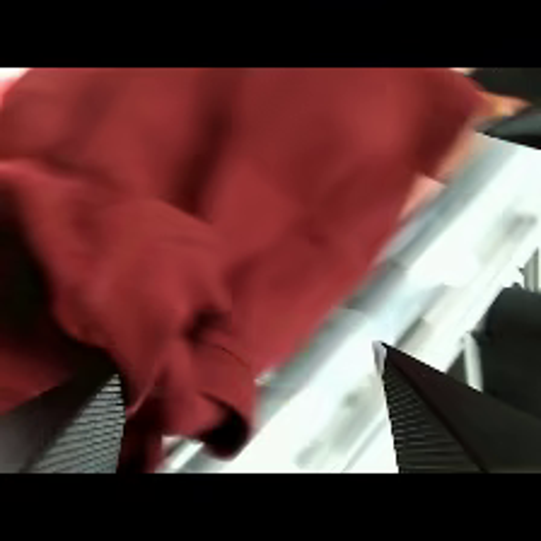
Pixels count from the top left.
Operator: Check whether pixel x=332, y=433 lies at a greater depth than pixel x=455, y=283.
Robot: no
Operator: Check whether pixel x=498, y=385 lies at a greater depth than pixel x=353, y=312.
Robot: yes
Operator: 1000 millimetres — is pixel x=518, y=179 closer than that to the camera?
Robot: yes
Operator: What depth would a depth sensor at the camera report for pixel x=520, y=276, in mm?
Robot: around 683 millimetres
